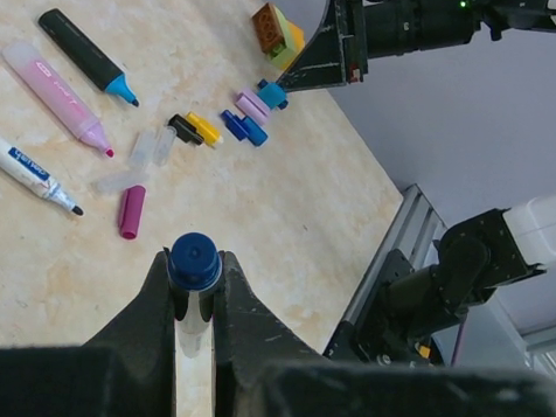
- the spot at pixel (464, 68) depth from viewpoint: 74.4 centimetres
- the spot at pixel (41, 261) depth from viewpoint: 28.0 centimetres
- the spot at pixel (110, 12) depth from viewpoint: 44.3 centimetres
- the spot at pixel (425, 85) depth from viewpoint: 77.0 centimetres
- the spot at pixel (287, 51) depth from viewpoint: 64.6 centimetres
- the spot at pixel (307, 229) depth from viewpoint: 52.7 centimetres
